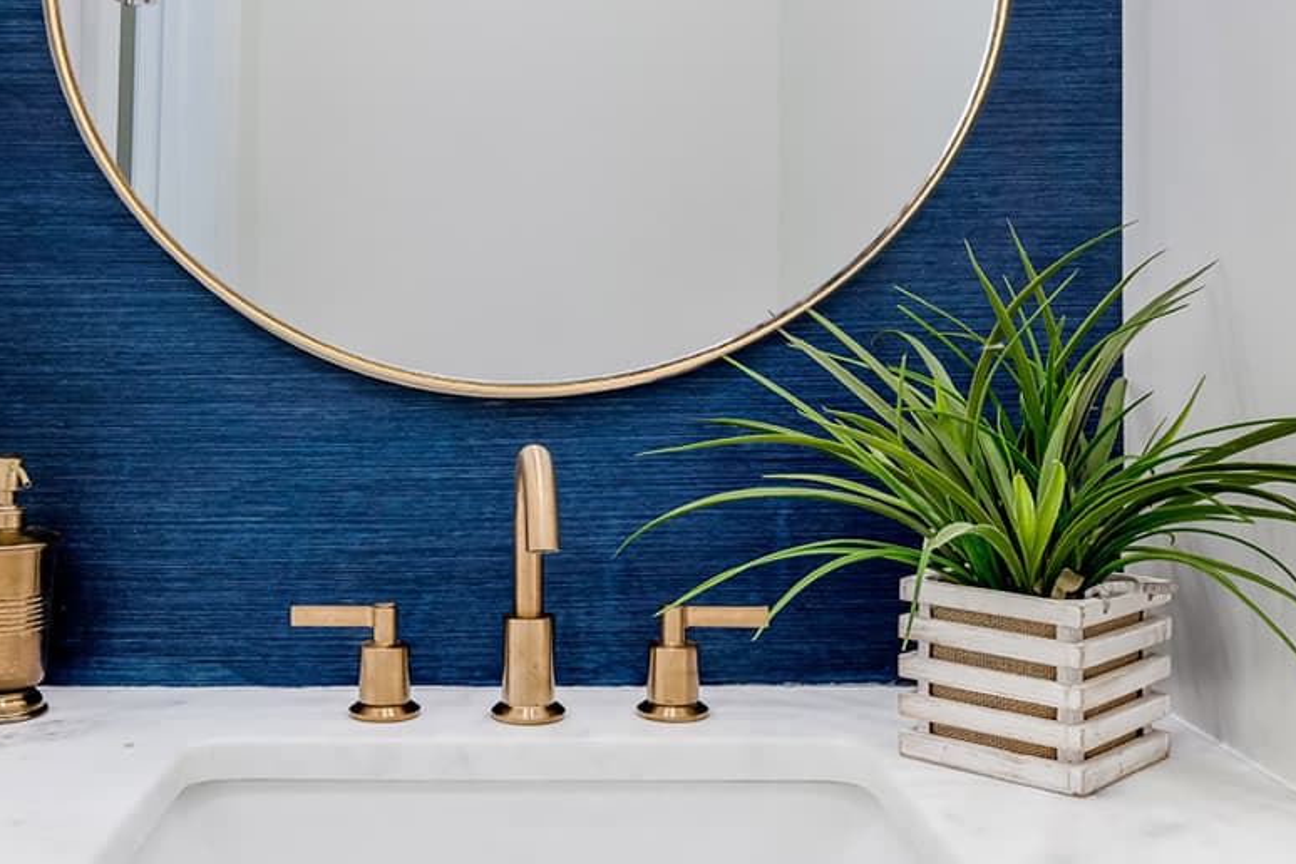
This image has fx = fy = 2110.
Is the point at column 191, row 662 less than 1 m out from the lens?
nope
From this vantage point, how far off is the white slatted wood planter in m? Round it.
1.4
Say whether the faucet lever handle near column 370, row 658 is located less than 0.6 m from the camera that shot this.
nope
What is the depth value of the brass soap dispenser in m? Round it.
1.5
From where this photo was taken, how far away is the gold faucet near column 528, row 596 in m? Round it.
1.5
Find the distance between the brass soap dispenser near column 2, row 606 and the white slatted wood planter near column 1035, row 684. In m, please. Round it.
0.7
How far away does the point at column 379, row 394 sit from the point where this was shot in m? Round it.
1.6
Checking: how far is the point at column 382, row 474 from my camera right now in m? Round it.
1.6
